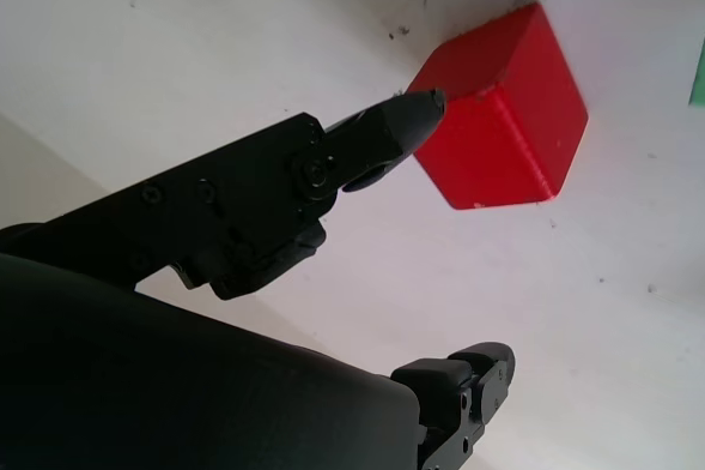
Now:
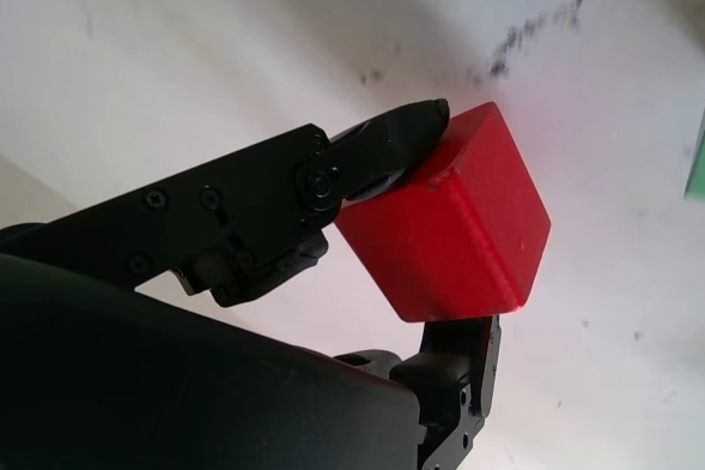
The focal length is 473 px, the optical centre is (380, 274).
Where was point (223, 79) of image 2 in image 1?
[257, 46]
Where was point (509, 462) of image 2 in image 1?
[523, 445]
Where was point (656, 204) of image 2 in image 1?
[666, 147]
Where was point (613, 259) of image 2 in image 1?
[626, 209]
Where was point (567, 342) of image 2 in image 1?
[582, 303]
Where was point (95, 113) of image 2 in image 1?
[130, 90]
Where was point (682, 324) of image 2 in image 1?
[693, 274]
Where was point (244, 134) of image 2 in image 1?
[274, 102]
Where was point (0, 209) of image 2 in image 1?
[33, 193]
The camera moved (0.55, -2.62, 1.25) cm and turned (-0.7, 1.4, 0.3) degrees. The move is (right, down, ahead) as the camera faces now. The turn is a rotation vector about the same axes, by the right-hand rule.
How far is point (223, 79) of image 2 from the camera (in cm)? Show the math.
Match in image 1: (257, 46)
Lens distortion: small
Corrected for the turn = (257, 46) rotated by (0.7, -1.4, -0.3) degrees = (243, 38)
Disparity in y = 38 - 79 = -41 px
Pixels from centre = 38 - 274 = -236 px
Depth = (focal length * move down - pixels from centre * move ahead) / disparity = (473 * (-2.62) - (-236) * 1.25) / (-41) = (-1239.26 - (-295)) / (-41) = -944.26 / (-41) = 23.0 cm
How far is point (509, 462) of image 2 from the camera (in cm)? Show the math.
Match in image 1: (523, 445)
Lens distortion: small
Corrected for the turn = (523, 445) rotated by (0.7, -1.4, -0.3) degrees = (511, 437)
Disparity in y = 437 - 462 = -25 px
Pixels from centre = 437 - 274 = 163 px
Depth = (focal length * move down - pixels from centre * move ahead) / disparity = (473 * (-2.62) - 163 * 1.25) / (-25) = (-1239.26 - 203.75) / (-25) = -1443.01 / (-25) = 57.7 cm
